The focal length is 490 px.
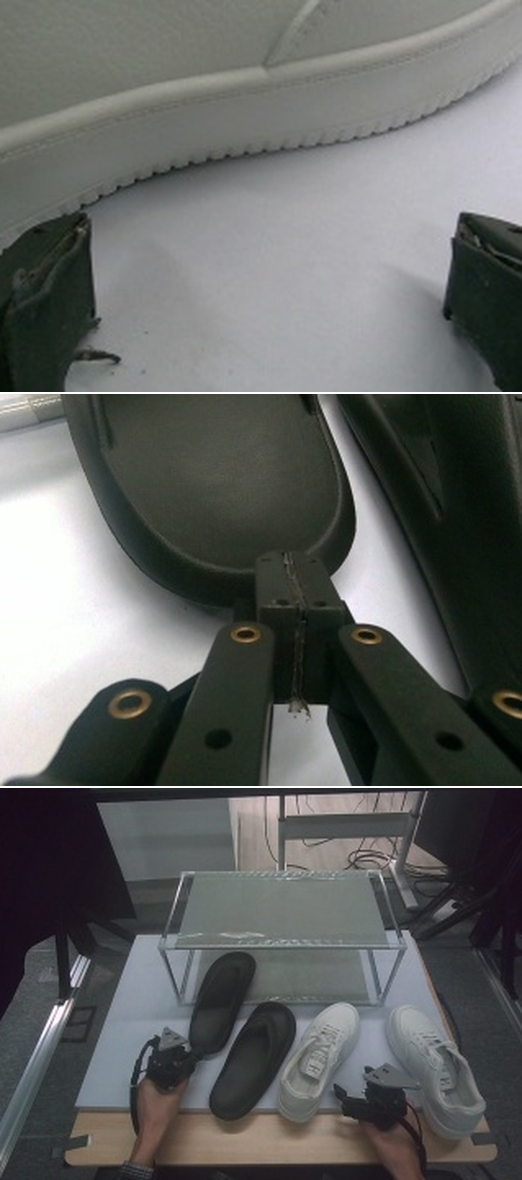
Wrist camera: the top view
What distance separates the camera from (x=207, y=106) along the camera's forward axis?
11.0 cm

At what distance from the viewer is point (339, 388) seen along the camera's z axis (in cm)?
9.3

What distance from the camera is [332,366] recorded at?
96mm

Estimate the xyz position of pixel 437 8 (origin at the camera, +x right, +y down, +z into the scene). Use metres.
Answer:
(0.041, -0.043, 0.117)

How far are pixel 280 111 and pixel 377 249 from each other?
0.040m

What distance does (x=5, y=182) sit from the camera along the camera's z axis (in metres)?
0.097

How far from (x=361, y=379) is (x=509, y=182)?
2.72 inches

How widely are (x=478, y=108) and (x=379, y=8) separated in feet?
0.190

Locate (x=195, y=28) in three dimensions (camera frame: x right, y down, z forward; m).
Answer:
(-0.013, -0.032, 0.094)

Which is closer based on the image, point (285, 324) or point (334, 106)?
point (285, 324)

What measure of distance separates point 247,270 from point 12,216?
5.2 centimetres

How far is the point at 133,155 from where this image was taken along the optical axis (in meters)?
0.111

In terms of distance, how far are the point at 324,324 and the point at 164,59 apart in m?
0.063

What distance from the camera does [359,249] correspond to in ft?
0.376

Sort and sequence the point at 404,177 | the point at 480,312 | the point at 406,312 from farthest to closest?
the point at 404,177 > the point at 406,312 > the point at 480,312

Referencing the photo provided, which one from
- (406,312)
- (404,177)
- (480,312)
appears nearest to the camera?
(480,312)

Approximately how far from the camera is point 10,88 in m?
0.085

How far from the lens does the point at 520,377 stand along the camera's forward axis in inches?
2.91

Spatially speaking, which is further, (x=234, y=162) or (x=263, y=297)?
(x=234, y=162)

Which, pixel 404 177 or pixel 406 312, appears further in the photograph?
pixel 404 177

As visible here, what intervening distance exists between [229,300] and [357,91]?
6.0 cm

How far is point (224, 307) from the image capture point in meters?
0.103

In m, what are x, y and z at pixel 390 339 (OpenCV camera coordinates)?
(0.026, 0.029, 0.101)
